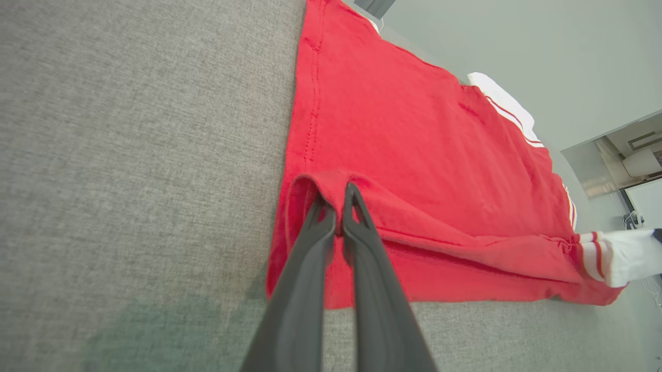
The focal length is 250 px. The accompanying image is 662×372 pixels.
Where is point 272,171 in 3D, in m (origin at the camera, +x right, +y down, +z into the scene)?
(-0.031, -0.003, 0.132)

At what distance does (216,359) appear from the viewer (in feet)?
0.310

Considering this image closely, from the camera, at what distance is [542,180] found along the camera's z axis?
1.053 ft

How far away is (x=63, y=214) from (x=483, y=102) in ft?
1.243

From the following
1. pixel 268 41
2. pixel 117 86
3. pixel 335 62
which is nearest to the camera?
pixel 117 86

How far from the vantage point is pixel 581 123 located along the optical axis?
33.45 inches

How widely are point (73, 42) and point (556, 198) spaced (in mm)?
479

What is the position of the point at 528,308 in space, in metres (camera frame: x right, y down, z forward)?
(0.168, 0.111, 0.208)

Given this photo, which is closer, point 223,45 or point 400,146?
point 223,45

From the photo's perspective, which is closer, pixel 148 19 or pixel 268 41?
pixel 148 19

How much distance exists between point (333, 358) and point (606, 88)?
1070mm

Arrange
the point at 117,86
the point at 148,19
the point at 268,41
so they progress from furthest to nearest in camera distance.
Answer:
the point at 268,41
the point at 148,19
the point at 117,86

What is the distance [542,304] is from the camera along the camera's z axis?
0.730 ft

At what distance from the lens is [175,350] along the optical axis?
0.089m

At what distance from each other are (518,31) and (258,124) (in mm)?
735

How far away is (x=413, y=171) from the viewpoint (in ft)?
0.643

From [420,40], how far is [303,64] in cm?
57.2

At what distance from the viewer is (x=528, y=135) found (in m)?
0.374

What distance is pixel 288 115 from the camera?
0.152m

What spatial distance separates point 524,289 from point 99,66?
323 mm

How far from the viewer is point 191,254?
102mm

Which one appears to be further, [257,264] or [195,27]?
[195,27]

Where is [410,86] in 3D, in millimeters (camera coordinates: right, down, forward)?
(77, -89, 246)
